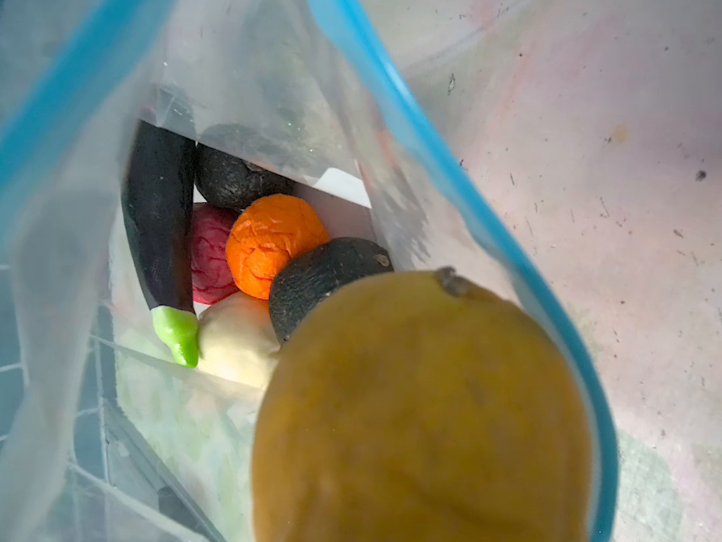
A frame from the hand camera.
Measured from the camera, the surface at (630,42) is 16.3 centimeters away.
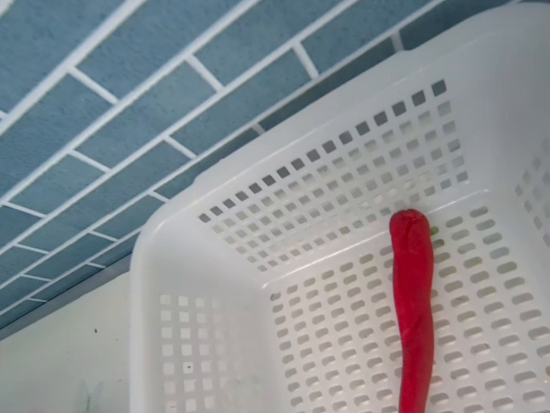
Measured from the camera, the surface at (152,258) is 24.2 centimeters away.
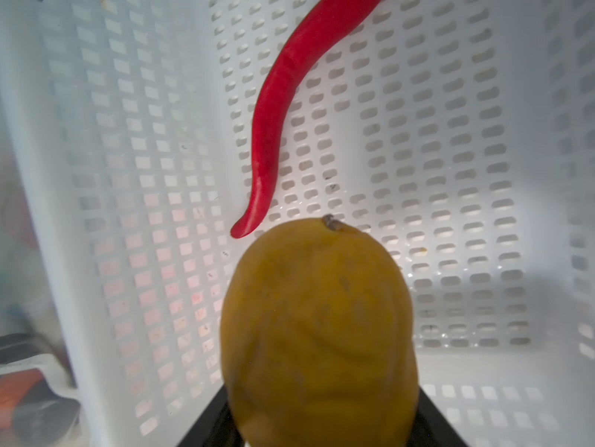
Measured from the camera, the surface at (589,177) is 10.4 centimeters away.
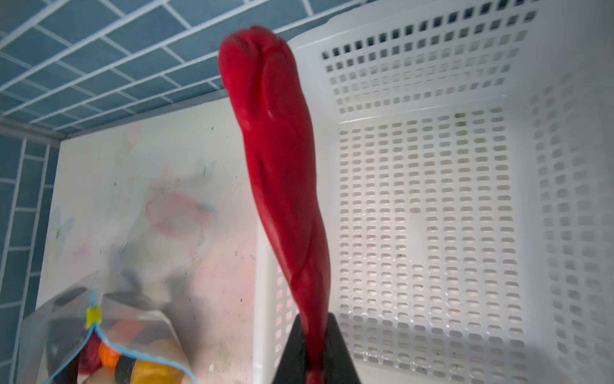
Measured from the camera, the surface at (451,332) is 21.7 centimeters away.
